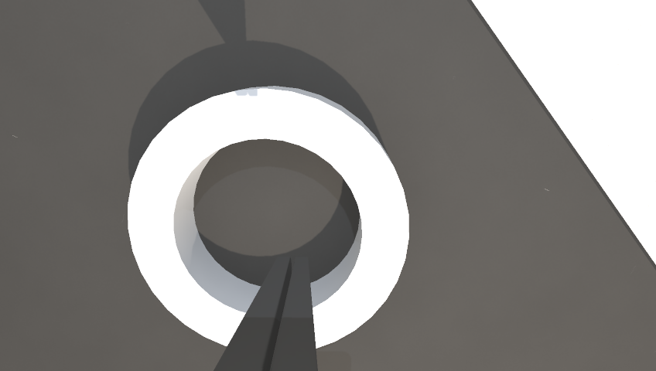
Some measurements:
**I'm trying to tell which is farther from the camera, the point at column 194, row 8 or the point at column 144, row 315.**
The point at column 144, row 315

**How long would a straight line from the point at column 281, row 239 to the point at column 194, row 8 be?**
~10.5 centimeters

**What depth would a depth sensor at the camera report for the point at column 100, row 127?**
~18.8 centimeters

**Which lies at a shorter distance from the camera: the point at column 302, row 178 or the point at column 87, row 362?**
The point at column 302, row 178

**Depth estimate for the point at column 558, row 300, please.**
~20.2 centimeters

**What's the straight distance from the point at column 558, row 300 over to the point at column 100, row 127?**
~22.3 centimeters

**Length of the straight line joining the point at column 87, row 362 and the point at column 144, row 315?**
~4.3 centimeters

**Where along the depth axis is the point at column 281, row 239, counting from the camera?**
~19.9 centimeters

